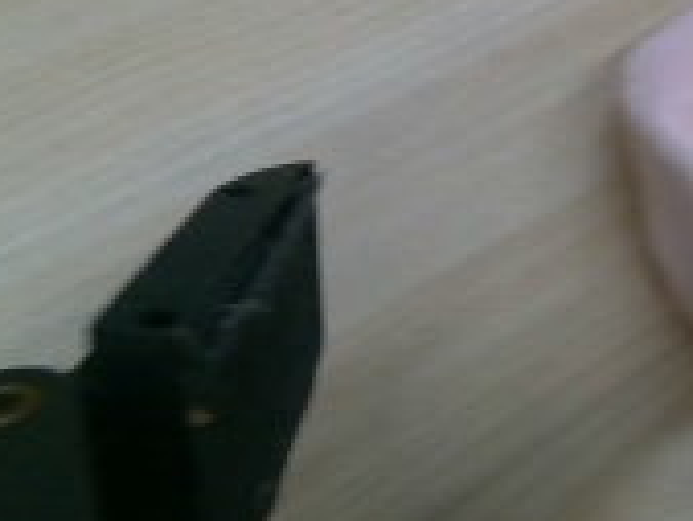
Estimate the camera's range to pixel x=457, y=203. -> 13 centimeters.
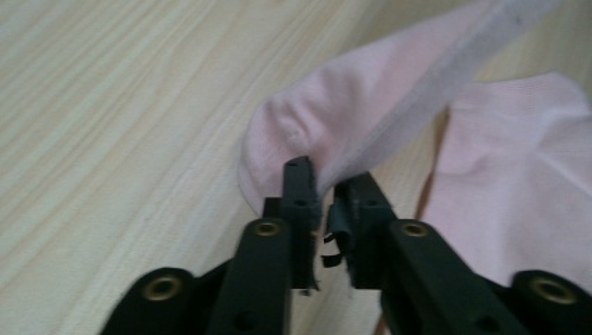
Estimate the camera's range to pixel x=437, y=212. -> 13 centimeters.
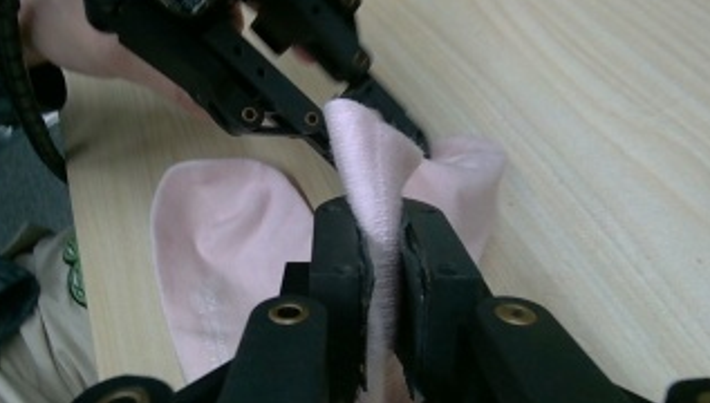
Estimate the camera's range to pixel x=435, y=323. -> 8 centimeters.
